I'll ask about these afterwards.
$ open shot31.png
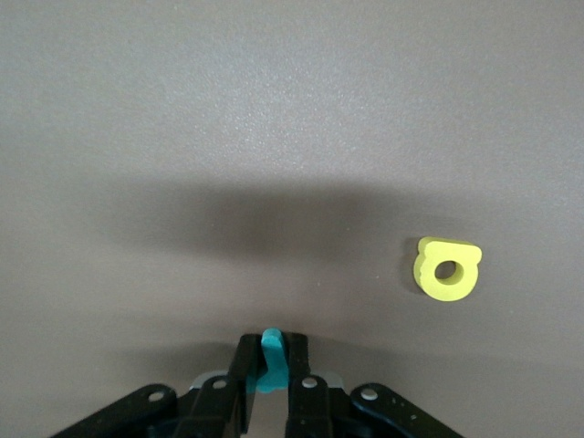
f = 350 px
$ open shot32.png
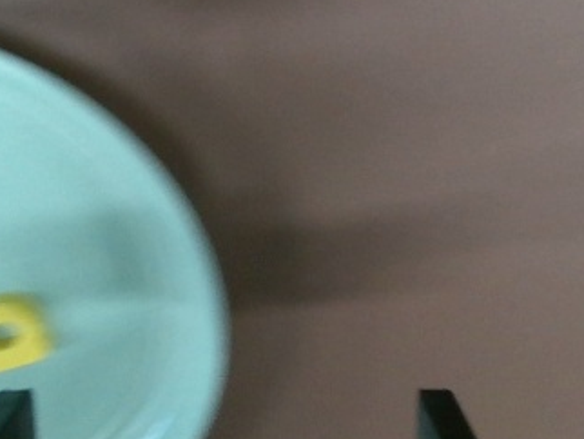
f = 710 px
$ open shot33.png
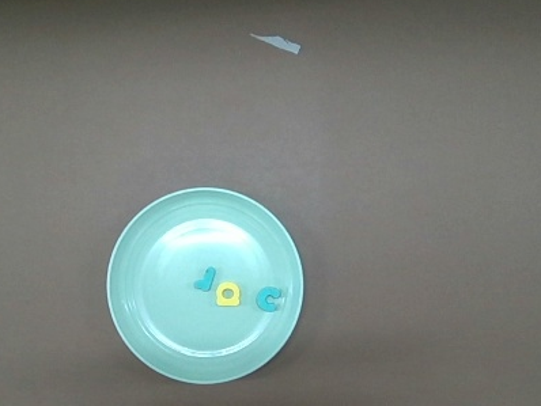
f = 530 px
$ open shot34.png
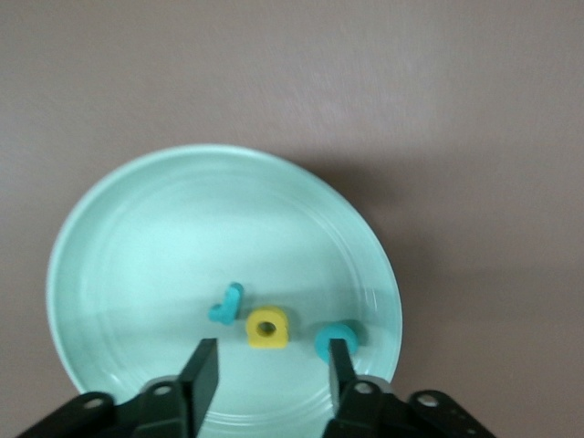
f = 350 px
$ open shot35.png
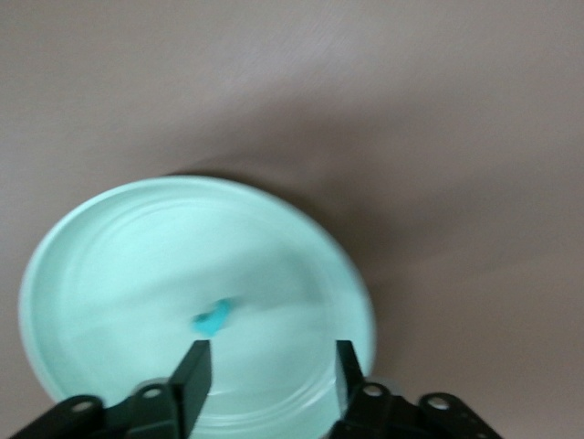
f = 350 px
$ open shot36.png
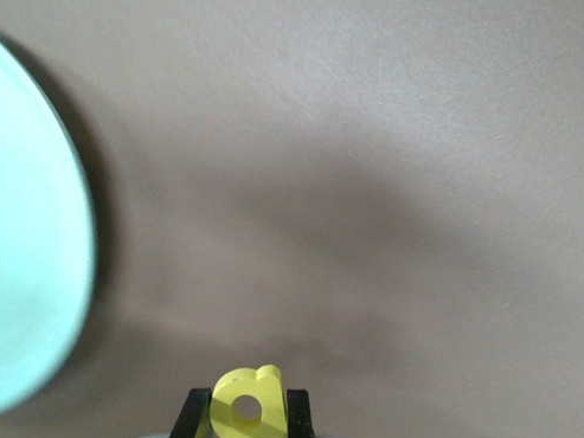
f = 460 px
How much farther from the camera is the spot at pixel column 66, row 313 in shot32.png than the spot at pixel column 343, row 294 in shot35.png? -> 0.034 m
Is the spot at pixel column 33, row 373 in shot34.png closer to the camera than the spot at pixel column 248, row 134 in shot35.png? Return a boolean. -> False
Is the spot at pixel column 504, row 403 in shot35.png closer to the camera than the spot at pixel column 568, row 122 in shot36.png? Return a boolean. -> False
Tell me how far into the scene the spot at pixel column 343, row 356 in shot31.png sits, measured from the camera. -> 0.158 m
